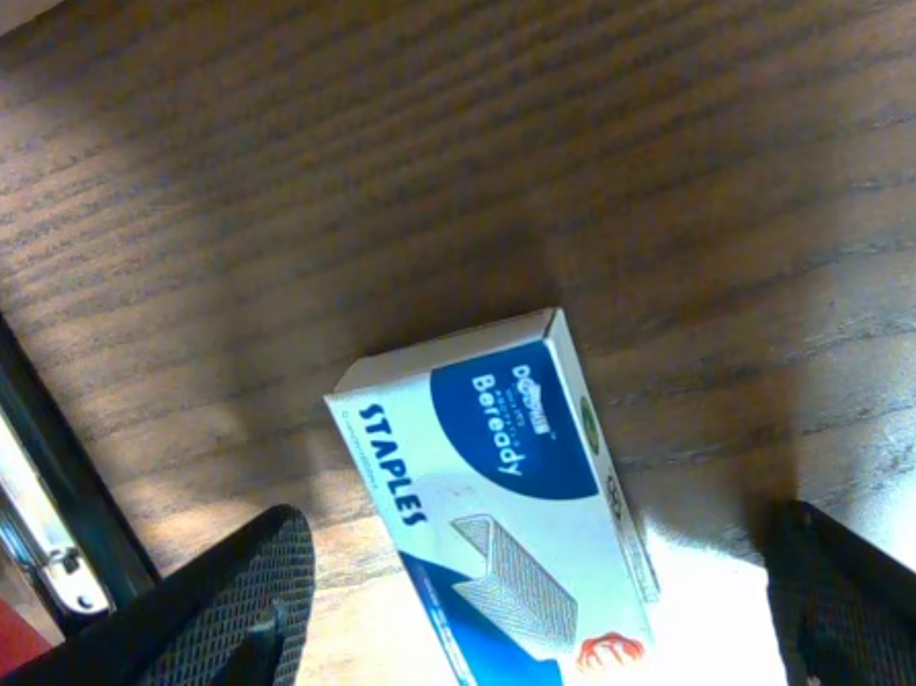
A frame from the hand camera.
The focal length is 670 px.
What's the straight-line gap from fingertip to the box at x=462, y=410?

3.0 cm

